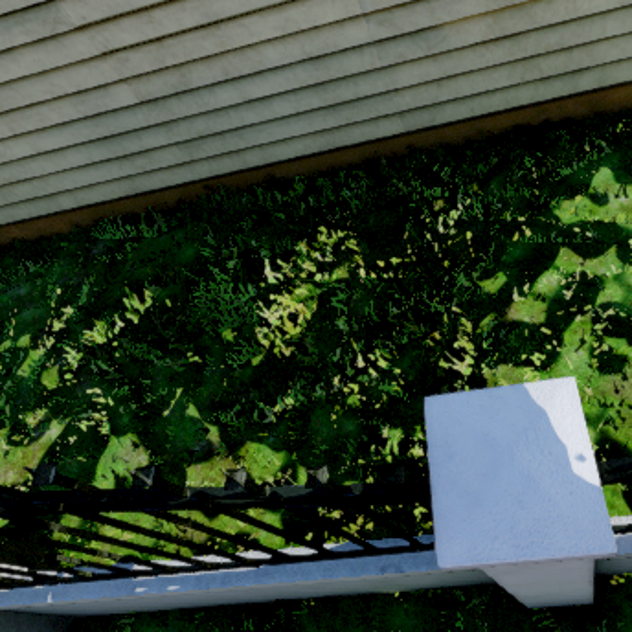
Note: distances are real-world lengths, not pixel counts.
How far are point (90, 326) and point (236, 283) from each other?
1.43 meters

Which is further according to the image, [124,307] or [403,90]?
[124,307]

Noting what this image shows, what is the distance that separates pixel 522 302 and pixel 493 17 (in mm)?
2118

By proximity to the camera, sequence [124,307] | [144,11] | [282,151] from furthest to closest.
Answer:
[124,307] → [282,151] → [144,11]

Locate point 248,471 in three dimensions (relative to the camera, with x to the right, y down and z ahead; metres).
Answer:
(-0.44, 1.04, 4.51)

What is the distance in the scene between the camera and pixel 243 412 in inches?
186

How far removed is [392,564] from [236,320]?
2646 millimetres

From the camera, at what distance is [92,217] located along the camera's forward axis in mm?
6277

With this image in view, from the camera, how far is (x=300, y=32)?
4.11 meters

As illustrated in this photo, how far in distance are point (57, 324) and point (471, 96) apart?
4259 mm

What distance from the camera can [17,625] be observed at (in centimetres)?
412

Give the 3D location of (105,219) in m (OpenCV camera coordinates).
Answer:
(-2.07, -1.02, 6.09)

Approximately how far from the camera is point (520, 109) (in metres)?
4.68

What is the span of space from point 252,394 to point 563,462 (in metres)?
3.37

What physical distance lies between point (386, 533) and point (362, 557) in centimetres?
104

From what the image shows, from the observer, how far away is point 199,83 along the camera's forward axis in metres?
4.59

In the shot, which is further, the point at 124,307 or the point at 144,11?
the point at 124,307

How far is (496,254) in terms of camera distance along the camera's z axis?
4.49m

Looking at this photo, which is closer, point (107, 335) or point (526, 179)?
point (526, 179)

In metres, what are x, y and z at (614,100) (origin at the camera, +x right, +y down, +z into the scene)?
(2.56, -1.84, 4.53)

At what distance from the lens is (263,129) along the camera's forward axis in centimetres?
502

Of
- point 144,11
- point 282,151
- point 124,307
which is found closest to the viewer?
point 144,11

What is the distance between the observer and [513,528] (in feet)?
4.97
